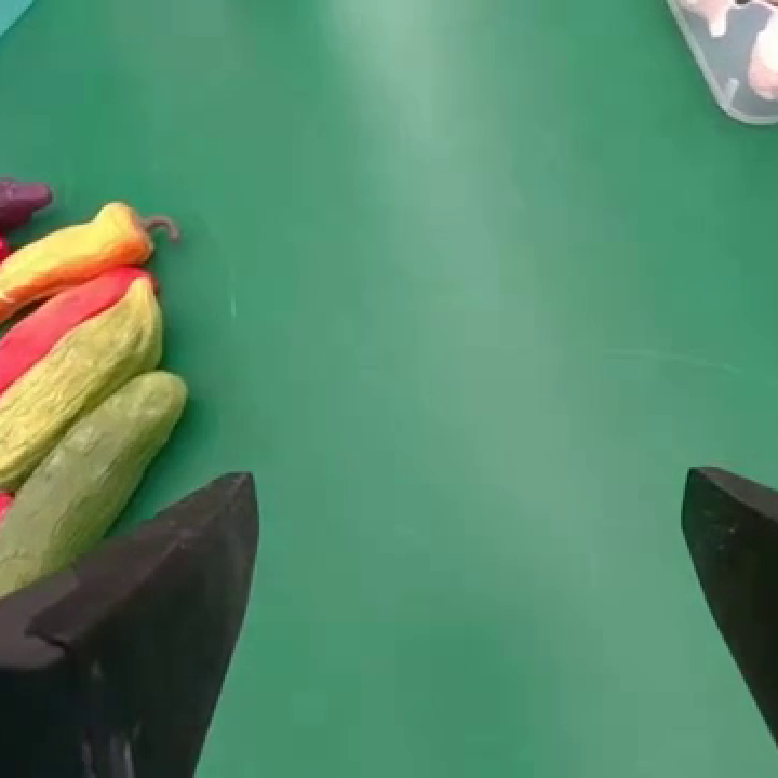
[request] Would the orange pepper located at <50, 264> be right of centre in a horizontally flipped copy of this image?
[reply] Yes.
[request] Which half of the photo should I crop off to remove the red pepper located at <29, 344>, left or right?
[reply] Left.
